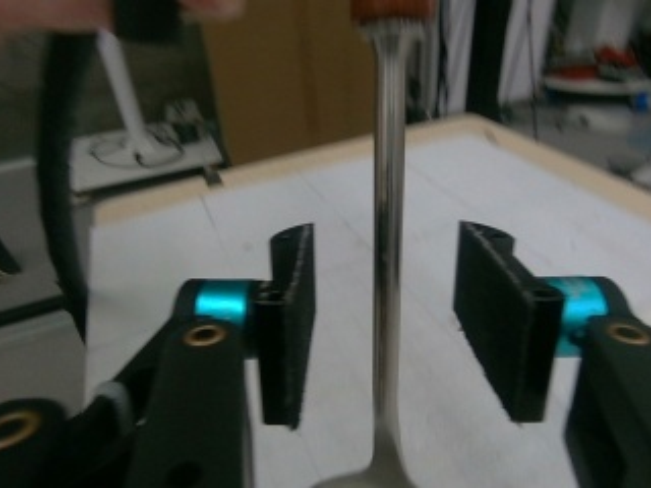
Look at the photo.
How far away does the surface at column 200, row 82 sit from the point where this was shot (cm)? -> The surface at column 200, row 82 has a depth from the camera of 241.3 cm.
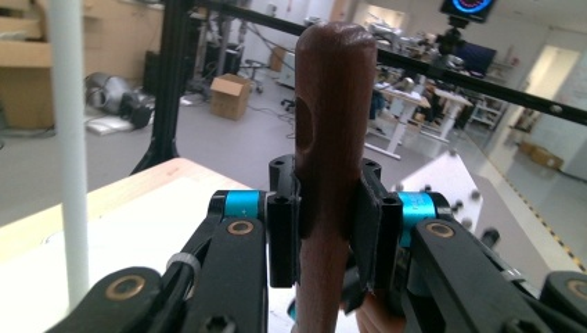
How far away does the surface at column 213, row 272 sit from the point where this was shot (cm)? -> The surface at column 213, row 272 has a depth from the camera of 5.8 cm.
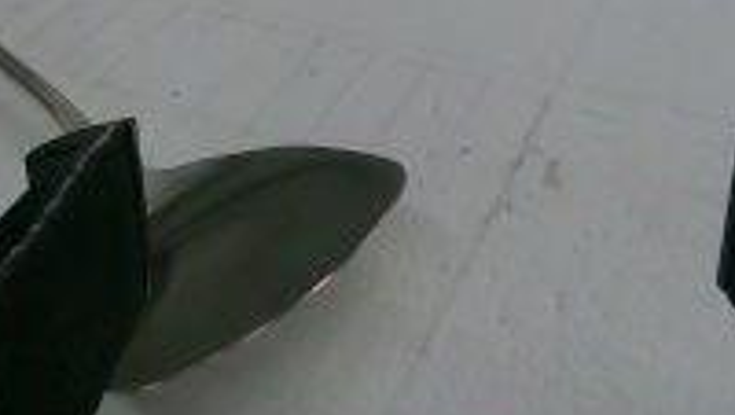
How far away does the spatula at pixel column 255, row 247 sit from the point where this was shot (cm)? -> The spatula at pixel column 255, row 247 has a depth from the camera of 17.5 cm.
